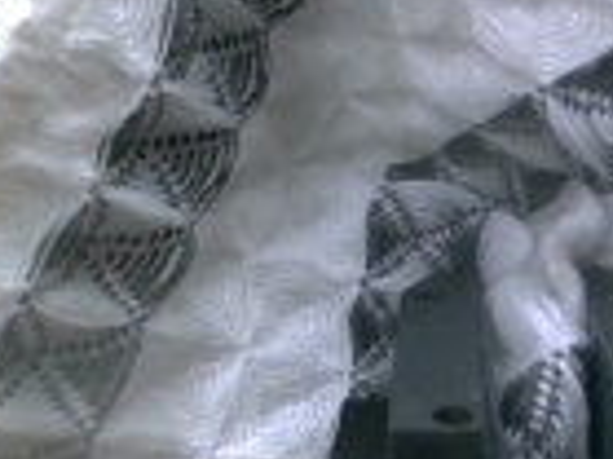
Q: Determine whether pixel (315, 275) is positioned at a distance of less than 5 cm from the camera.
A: No
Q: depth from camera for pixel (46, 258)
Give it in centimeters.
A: 9.9 cm
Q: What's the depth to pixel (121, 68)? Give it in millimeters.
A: 100 mm
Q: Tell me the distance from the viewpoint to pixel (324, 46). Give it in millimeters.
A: 103 mm
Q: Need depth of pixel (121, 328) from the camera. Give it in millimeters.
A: 102 mm
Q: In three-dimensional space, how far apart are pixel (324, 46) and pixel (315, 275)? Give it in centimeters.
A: 2.4 cm
